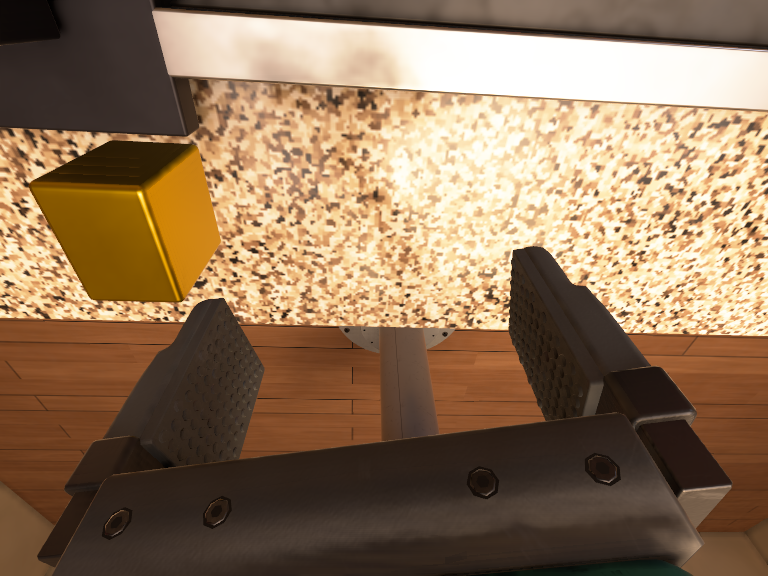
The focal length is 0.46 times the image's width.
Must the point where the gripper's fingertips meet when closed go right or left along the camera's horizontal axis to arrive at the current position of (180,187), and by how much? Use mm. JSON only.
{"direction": "left", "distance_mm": 60}

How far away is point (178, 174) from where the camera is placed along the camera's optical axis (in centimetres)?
11.4

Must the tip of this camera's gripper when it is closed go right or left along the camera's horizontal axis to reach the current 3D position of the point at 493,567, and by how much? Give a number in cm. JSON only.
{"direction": "right", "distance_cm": 1.8}

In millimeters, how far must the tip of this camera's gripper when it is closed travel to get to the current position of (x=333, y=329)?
1527

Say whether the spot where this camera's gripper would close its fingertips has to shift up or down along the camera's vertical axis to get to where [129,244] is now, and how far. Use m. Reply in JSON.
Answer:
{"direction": "up", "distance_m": 0.022}

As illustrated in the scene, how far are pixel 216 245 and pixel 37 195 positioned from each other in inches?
2.17

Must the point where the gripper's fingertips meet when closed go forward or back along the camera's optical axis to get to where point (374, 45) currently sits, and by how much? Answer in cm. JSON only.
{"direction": "forward", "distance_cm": 5.6}

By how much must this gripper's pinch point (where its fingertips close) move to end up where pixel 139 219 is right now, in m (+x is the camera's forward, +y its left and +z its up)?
(-0.030, 0.064, 0.029)

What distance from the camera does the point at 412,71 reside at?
0.195 meters

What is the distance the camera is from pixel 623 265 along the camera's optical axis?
12.01 inches

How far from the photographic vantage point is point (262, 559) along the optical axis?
5.4 centimetres

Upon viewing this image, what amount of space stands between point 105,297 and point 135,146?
0.050 meters

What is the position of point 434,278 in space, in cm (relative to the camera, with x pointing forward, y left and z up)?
(30.8, -4.2, 0.8)

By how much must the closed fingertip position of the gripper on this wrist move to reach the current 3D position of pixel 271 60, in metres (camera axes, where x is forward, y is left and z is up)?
(0.059, 0.055, 0.127)

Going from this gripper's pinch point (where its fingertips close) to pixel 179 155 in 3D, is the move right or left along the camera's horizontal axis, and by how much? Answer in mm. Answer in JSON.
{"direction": "left", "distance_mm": 62}

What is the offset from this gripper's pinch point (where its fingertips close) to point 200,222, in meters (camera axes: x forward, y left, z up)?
(-0.001, 0.061, 0.033)

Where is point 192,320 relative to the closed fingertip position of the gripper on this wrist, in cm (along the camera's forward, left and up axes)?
(-1.6, 5.6, 0.0)

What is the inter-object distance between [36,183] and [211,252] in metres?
0.053

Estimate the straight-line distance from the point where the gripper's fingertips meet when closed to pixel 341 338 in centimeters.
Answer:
156.3

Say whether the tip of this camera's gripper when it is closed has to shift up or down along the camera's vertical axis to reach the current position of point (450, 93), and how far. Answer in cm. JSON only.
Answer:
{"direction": "up", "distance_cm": 11.7}
